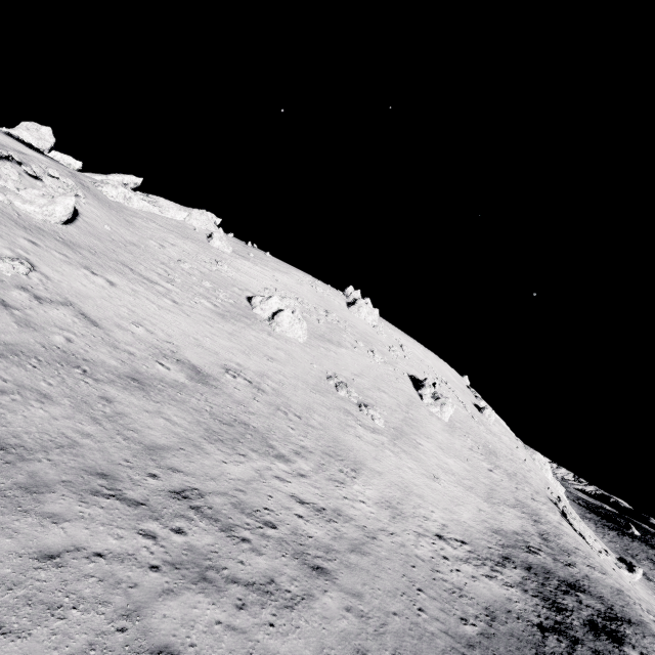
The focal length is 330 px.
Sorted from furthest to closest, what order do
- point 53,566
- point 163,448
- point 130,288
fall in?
point 130,288 → point 163,448 → point 53,566

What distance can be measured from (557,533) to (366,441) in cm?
2256

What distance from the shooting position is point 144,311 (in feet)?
71.5

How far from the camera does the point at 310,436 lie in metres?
20.8

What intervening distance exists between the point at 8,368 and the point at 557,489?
280ft

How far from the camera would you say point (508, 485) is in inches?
1452

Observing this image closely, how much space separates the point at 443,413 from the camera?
4369 centimetres

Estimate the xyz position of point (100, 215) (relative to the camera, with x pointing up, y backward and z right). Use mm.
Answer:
(10902, -31859, -22053)

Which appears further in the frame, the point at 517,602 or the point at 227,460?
the point at 517,602

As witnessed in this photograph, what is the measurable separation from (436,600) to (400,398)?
2640cm

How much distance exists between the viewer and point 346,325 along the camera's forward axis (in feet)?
168

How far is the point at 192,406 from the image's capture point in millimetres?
16141

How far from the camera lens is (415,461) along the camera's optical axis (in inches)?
1096

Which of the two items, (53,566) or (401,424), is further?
(401,424)

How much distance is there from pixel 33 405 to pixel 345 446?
17.0 meters

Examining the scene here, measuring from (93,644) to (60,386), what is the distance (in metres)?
8.92

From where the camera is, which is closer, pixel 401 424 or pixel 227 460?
pixel 227 460

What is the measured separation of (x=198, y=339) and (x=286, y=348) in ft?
32.8

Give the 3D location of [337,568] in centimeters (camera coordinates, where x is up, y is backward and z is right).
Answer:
(-903, -1227, 36)

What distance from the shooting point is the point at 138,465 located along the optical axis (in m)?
11.2

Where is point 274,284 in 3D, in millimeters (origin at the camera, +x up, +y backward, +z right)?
(6412, -48281, -7770)

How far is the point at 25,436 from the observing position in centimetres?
963

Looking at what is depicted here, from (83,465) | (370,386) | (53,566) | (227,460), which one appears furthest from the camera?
(370,386)
